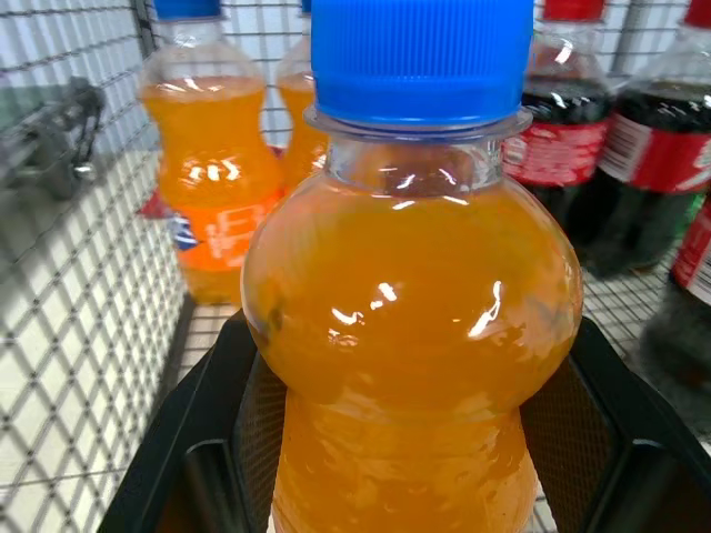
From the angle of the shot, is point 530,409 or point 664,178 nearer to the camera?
point 530,409

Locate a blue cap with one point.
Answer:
(421,54)

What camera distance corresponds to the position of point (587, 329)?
7.5 cm

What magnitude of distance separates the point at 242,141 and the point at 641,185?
0.215 metres

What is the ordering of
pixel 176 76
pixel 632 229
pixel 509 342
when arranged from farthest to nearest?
pixel 632 229, pixel 176 76, pixel 509 342

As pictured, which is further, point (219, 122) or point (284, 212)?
point (219, 122)

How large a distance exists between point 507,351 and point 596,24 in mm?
223

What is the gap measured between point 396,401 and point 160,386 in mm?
181

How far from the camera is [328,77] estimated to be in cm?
6.0

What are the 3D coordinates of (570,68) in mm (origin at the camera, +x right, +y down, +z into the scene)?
(109, -101, 220)

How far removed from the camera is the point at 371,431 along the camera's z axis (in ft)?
0.231

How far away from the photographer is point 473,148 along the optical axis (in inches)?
2.44

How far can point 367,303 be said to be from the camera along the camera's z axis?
2.39 inches

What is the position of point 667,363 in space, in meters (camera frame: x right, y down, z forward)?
(0.133, 0.041, 0.185)

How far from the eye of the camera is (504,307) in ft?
0.202

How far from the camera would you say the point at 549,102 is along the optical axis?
0.215 metres

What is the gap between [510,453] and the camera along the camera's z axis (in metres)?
0.082

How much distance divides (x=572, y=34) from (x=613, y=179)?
0.082m
